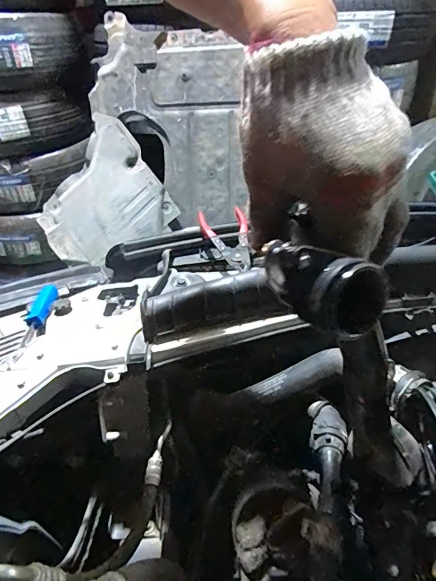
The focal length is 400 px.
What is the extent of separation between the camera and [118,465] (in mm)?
533

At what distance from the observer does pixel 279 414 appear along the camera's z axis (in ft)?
1.606

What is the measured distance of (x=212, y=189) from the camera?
140.0 centimetres

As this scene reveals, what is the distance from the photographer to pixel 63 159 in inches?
59.15

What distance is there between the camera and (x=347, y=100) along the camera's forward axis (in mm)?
201

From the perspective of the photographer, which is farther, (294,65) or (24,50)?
(24,50)

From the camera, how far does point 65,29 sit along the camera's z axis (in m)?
1.298

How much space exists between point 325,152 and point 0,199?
1604 mm

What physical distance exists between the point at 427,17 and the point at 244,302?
4.860 feet

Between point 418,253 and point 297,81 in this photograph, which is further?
point 418,253

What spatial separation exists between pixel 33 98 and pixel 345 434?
1.434 m

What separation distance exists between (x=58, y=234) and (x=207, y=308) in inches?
40.69

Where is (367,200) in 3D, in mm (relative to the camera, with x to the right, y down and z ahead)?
(79, -48, 213)

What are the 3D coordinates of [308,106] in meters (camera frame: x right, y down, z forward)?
(0.046, -0.094, 0.202)

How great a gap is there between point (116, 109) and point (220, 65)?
1.219ft

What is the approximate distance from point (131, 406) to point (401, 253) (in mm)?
402

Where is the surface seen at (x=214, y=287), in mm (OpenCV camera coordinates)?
(-4, -3, 477)

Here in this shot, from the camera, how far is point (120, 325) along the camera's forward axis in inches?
22.88

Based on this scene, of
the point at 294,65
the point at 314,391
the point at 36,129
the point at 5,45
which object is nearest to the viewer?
the point at 294,65

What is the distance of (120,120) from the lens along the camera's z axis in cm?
132.5

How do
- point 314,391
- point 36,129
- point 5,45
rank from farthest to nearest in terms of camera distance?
point 36,129 → point 5,45 → point 314,391

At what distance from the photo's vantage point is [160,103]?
4.322 feet

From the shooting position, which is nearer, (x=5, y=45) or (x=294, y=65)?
(x=294, y=65)
